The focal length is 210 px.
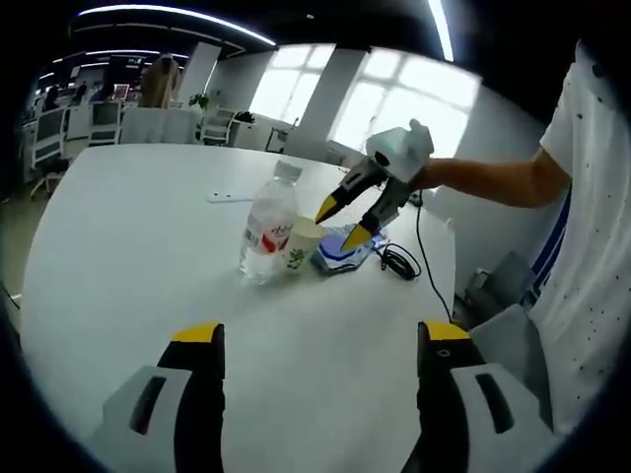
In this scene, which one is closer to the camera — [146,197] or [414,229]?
[146,197]

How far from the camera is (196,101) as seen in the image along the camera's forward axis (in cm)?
238.0

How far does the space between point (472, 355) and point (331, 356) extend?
202 mm

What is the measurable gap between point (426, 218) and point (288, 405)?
1526 millimetres

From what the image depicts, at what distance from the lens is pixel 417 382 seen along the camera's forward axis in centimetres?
22.2

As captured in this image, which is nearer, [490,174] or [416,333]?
[490,174]

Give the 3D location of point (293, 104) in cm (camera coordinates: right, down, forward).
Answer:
(-51.5, -238.3, 326.2)

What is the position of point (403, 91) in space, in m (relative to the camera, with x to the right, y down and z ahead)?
(1.112, -1.935, 2.149)

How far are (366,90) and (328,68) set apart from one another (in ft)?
2.784

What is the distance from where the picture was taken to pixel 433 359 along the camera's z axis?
0.228 ft

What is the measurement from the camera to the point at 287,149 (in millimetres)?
1708

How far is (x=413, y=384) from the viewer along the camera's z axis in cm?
21.7

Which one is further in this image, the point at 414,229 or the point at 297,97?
the point at 297,97

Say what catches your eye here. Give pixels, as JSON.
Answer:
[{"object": "table", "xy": [128, 245]}]

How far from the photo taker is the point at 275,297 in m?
0.283

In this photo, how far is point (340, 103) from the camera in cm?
266.9

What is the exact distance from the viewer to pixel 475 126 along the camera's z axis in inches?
66.50

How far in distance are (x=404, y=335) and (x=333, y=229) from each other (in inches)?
12.42
